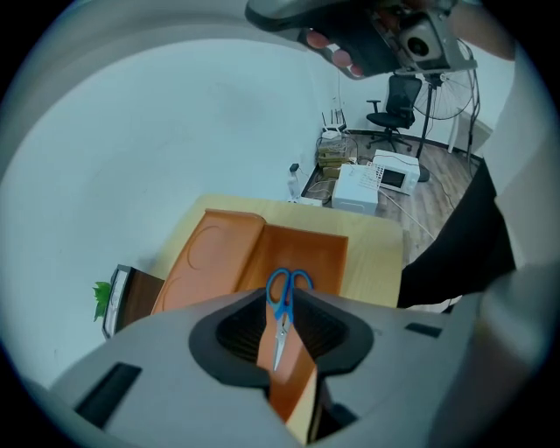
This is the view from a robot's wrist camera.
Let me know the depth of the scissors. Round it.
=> 0.18 metres.
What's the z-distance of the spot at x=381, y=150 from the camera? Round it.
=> 1.07 metres.
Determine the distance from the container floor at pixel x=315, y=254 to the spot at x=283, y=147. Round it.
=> 0.93 metres.
